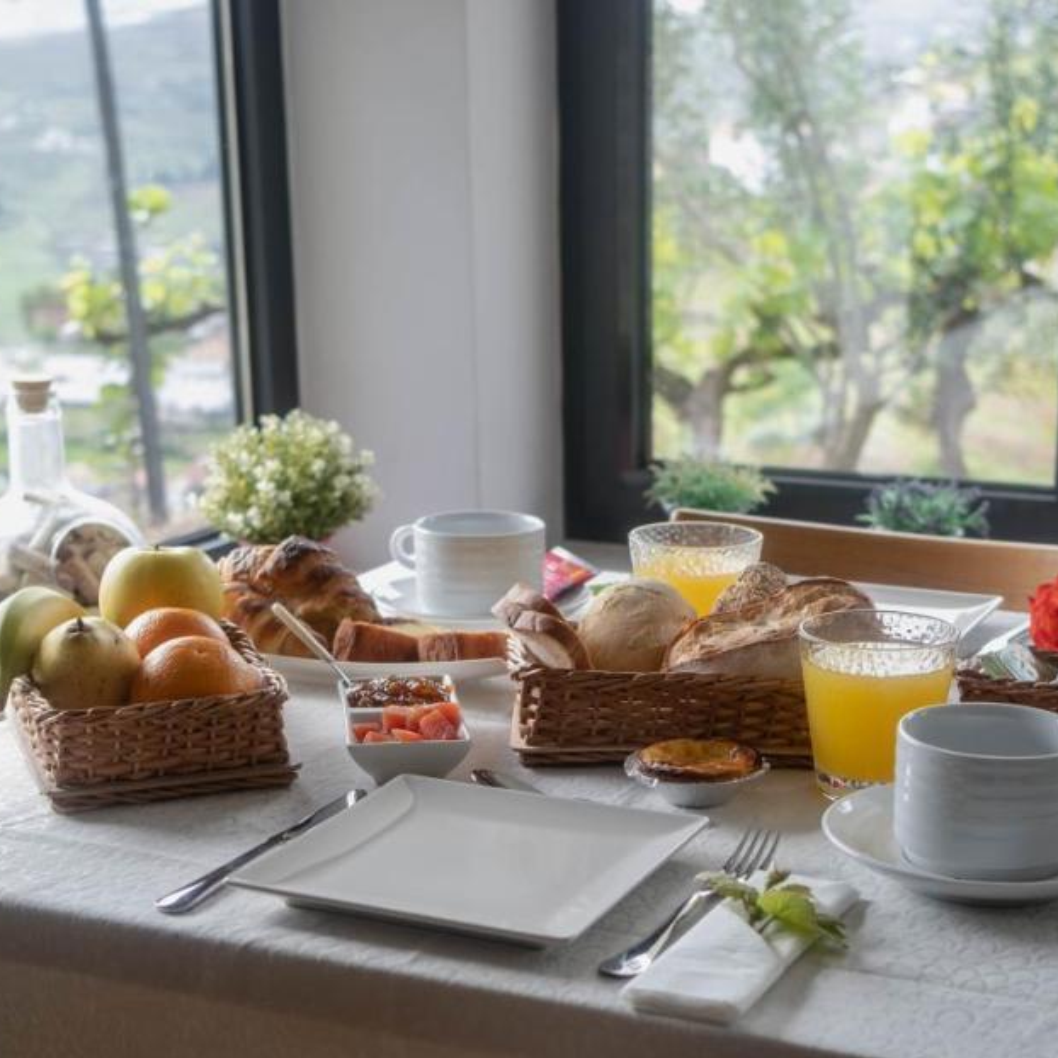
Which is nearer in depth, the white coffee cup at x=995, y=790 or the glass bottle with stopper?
white coffee cup
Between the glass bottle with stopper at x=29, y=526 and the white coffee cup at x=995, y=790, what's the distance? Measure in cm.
77
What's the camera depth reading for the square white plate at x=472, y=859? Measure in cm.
152
